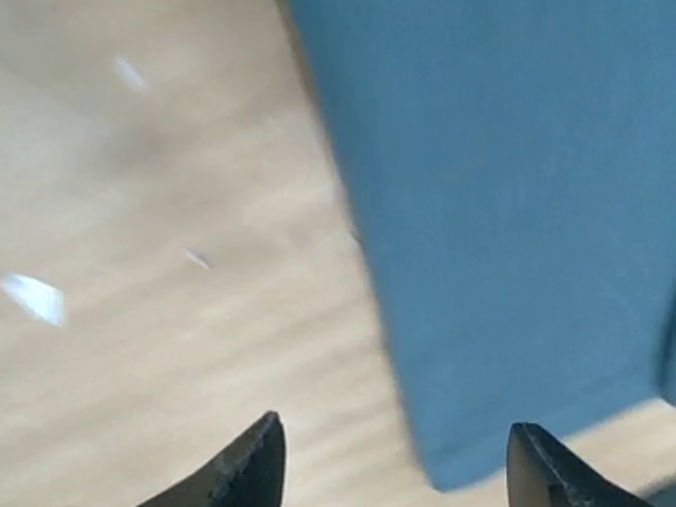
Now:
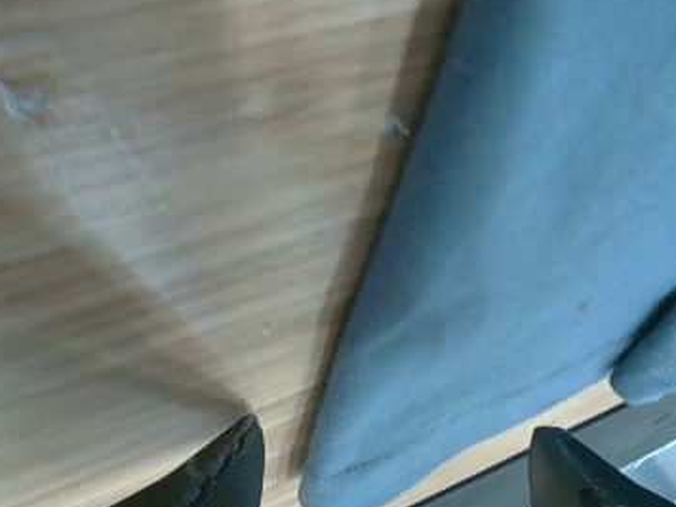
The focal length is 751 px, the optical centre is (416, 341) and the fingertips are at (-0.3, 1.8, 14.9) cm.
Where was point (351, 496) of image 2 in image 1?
[449, 470]
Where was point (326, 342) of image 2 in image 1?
[387, 361]
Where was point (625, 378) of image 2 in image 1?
[668, 388]
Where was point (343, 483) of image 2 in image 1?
[438, 462]
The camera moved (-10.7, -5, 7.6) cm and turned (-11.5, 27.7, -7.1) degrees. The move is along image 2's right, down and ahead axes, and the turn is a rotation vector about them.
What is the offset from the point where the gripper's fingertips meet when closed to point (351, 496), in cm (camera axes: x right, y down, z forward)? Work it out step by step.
Same point in image 1: (449, 470)
Lens distortion: small
With the camera's turn undone = (449, 470) rotated by (11.5, -27.7, 7.1) degrees = (56, 300)
Shift in x = 56 - 351 = -295 px
Pixels from centre = 56 - 416 = -360 px
Depth = (focal length * move right - pixels from centre * move ahead) / shift = (751 * (-10.7) - (-360) * 7.6) / (-295) = (-8035.7 - (-2736)) / (-295) = -5299.7 / (-295) = 18.0 cm
Right of the camera = (x - centre x) * depth / focal length = (351 - 416) * 18.0 / 751 = -1.6 cm
Down from the camera = (y - centre y) * depth / focal length = (496 - 341) * 18.0 / 751 = 3.7 cm
From the fingertips = (right, down, depth) - fingertips = (-1.6, 3.7, 18.0) - (-0.3, 1.8, 14.9) = (-1.3, 1.9, 3.1) cm
Between the fingers? no
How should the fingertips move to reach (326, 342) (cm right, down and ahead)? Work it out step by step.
Same point in image 1: (387, 361)
Lens distortion: small
With the camera's turn undone = (387, 361) rotated by (11.5, -27.7, 7.1) degrees = (-13, 167)
Shift in x = -13 - 326 = -339 px
Pixels from centre = -13 - 416 = -429 px
Depth = (focal length * move right - pixels from centre * move ahead) / shift = (751 * (-10.7) - (-429) * 7.6) / (-339) = (-8035.7 - (-3260.4)) / (-339) = -4775.3 / (-339) = 14.1 cm
Right of the camera = (x - centre x) * depth / focal length = (326 - 416) * 14.1 / 751 = -1.7 cm
Down from the camera = (y - centre y) * depth / focal length = (342 - 341) * 14.1 / 751 = 0.0 cm
From the fingertips = (right, down, depth) - fingertips = (-1.7, 0.0, 14.1) - (-0.3, 1.8, 14.9) = (-1.4, -1.8, -0.8) cm
Between the fingers? maybe
